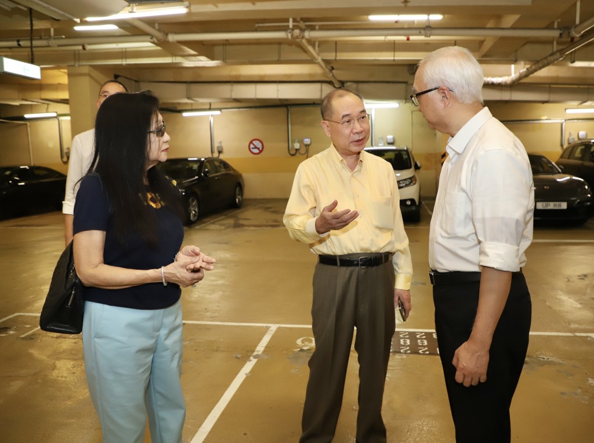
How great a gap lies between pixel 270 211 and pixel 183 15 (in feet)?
19.0

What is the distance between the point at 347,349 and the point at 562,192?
767 centimetres

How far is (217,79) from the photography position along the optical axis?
13.0m

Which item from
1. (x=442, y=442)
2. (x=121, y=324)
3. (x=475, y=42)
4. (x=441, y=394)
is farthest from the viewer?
(x=475, y=42)

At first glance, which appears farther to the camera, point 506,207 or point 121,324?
point 121,324

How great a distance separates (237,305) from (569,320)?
9.75 ft

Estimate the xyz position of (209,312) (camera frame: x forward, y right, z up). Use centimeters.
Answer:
(472, -82, -85)

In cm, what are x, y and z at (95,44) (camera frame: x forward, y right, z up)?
(943, -375, 329)

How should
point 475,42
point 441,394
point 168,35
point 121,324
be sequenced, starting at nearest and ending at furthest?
point 121,324 → point 441,394 → point 168,35 → point 475,42

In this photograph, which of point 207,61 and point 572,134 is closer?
point 207,61

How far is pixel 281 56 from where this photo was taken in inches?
398

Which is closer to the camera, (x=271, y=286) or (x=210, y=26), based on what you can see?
(x=271, y=286)

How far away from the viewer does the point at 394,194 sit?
8.20ft

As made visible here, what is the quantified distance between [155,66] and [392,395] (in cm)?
1034

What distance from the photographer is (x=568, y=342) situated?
3.84m

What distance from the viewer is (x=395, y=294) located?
98.8 inches

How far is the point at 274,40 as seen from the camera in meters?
9.77

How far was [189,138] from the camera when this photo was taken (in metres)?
15.9

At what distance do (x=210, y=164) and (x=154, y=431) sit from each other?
9807 mm

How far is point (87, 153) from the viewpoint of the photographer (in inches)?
107

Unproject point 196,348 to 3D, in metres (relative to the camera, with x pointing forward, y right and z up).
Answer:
(3.85, -0.76, -0.96)

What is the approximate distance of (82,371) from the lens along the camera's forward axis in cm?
346

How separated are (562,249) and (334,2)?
467 centimetres
